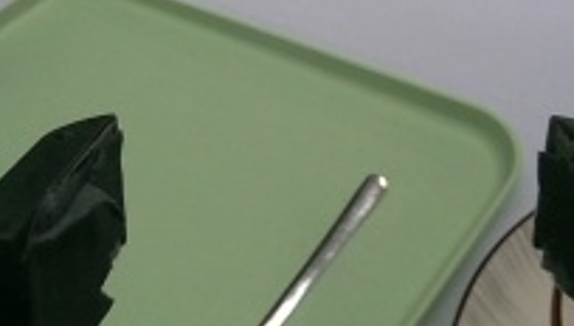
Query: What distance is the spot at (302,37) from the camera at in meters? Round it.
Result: 0.37
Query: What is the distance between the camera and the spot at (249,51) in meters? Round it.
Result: 0.36
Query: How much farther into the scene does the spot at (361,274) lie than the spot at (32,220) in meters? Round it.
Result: 0.18
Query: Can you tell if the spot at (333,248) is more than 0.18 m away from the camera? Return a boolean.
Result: True
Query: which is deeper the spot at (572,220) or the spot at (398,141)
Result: spot at (398,141)
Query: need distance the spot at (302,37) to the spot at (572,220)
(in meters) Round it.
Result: 0.29
